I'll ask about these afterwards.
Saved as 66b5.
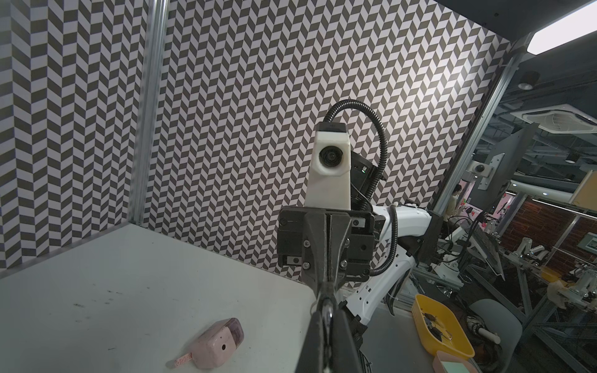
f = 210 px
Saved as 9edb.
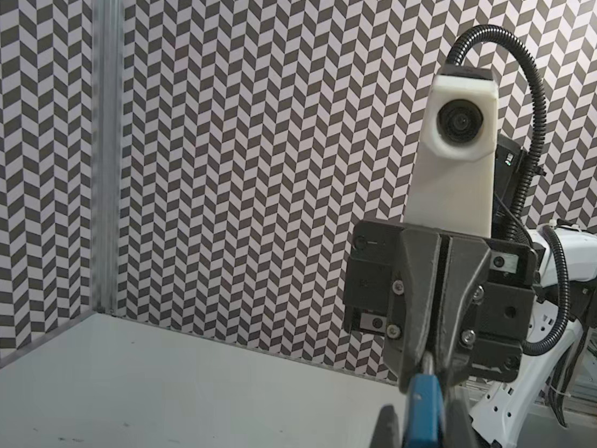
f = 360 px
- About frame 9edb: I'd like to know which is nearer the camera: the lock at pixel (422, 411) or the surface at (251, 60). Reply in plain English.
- Comparing the lock at pixel (422, 411) and the surface at (251, 60), the smaller distance from the camera belongs to the lock at pixel (422, 411).
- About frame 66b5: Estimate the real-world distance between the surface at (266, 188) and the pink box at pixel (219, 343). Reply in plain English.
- The segment joining the surface at (266, 188) and the pink box at pixel (219, 343) has a length of 46.5cm.
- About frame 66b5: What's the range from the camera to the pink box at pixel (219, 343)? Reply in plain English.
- The z-distance from the camera to the pink box at pixel (219, 343) is 40.7cm.
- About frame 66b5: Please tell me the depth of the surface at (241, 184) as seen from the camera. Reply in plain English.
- From where the picture was taken, the surface at (241, 184) is about 74.8cm away.
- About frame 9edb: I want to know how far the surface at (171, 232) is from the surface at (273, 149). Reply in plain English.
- In the real scene, the surface at (171, 232) and the surface at (273, 149) are separated by 28.1cm, point to point.
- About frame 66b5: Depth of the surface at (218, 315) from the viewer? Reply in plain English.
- The distance between the lens and the surface at (218, 315) is 53.6cm.
